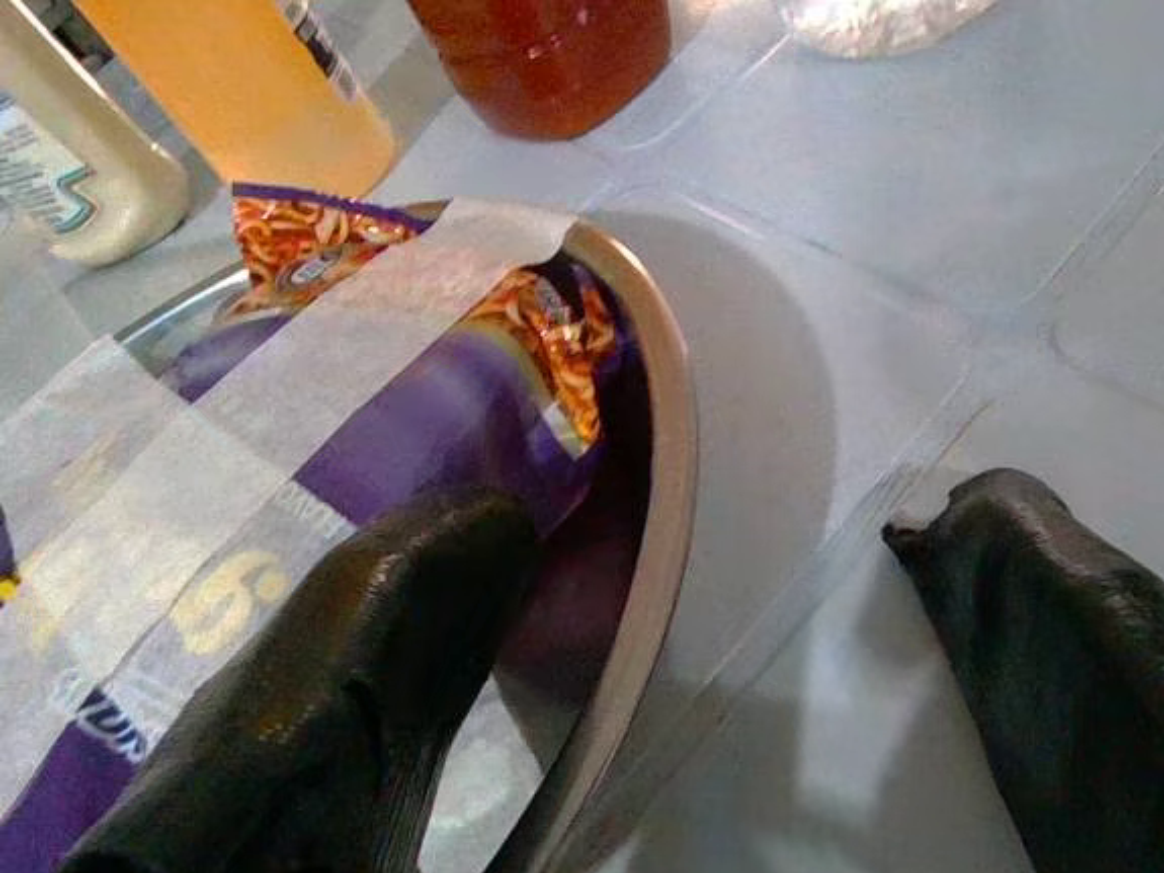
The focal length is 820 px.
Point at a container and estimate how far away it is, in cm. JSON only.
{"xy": [547, 69], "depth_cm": 18.6}
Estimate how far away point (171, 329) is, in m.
0.19
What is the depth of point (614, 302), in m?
0.12
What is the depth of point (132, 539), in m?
0.10
